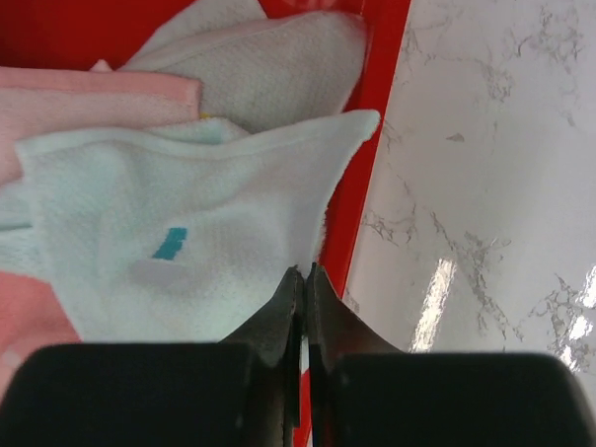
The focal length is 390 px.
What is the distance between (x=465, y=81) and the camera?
0.256m

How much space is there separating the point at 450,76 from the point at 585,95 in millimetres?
90

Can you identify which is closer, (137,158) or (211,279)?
(211,279)

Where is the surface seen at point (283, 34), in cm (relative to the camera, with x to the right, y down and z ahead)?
(-0.9, -11.8, 24.1)

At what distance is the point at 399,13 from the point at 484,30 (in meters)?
0.102

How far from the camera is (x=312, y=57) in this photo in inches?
9.28

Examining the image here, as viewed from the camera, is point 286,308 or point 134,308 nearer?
point 286,308

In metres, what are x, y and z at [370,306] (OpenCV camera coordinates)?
(0.054, 0.062, 0.288)

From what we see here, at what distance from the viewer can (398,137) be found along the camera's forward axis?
26.6cm

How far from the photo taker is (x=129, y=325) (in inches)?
8.74

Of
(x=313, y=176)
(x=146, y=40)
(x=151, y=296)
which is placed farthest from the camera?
(x=146, y=40)

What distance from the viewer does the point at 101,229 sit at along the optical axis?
0.231 metres

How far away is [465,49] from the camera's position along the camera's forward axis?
0.829ft

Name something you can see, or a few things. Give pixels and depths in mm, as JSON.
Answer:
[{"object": "mint green towel", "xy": [186, 246], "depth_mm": 214}, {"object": "pink towel", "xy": [78, 98], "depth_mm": 247}]

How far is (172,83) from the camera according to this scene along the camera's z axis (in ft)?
0.816

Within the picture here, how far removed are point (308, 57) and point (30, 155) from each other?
0.579 ft

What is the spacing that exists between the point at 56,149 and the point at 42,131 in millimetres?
24

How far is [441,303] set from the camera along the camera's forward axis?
28.2 cm
